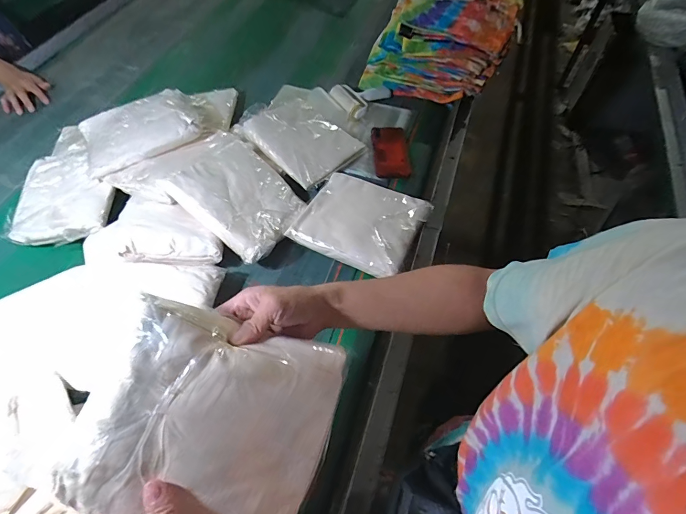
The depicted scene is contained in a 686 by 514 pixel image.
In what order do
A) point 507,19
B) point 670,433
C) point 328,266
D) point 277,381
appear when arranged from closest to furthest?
point 670,433 < point 277,381 < point 328,266 < point 507,19

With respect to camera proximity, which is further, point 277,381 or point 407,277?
point 407,277

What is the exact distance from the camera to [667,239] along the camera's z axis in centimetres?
25.3

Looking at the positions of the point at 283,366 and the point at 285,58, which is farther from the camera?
the point at 285,58

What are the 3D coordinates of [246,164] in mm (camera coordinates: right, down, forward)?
(-193, -186, 736)

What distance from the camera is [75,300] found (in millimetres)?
632

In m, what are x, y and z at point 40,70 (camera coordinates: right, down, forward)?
(-0.877, -0.539, 1.066)

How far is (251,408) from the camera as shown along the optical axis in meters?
0.36

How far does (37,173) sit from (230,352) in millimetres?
750

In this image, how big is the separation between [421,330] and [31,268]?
75.6 cm

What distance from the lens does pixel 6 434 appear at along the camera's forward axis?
499mm

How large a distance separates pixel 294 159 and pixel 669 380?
696 mm

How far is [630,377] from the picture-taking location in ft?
0.78

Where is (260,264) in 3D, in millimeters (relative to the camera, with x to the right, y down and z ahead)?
(-159, 14, 707)

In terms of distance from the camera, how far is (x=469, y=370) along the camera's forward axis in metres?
1.22

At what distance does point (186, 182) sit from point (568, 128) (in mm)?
2306

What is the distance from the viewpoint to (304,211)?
729 millimetres

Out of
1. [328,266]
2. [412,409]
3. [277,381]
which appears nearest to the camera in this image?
[277,381]

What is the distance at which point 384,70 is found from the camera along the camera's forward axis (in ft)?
3.17

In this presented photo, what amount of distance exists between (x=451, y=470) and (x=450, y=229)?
139.2 cm

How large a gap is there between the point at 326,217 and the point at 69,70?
943 mm

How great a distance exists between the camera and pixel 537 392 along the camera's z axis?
0.33 meters

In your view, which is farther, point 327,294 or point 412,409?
point 412,409
